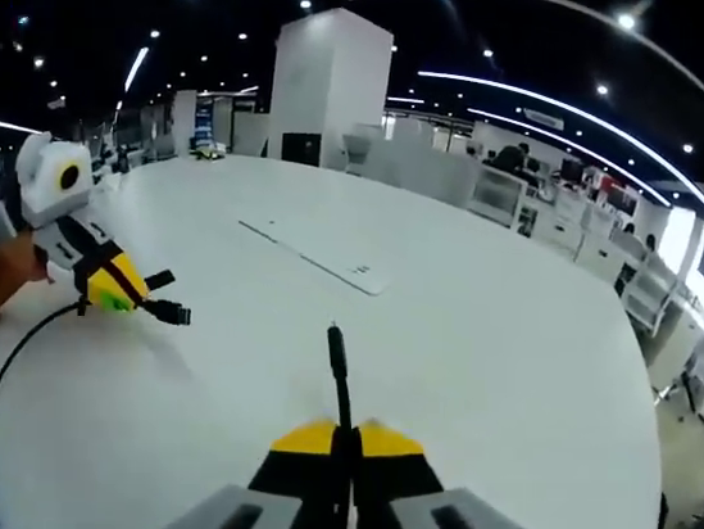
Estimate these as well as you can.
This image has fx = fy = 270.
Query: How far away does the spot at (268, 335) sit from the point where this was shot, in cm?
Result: about 22.2 centimetres
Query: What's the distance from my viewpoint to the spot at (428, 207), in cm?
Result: about 73.8 centimetres
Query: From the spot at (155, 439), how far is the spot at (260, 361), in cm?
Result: about 10.6 centimetres
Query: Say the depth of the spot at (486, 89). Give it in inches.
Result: about 162.2 inches
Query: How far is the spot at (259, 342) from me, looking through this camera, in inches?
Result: about 8.4 inches
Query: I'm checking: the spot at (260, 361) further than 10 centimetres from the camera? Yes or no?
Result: yes
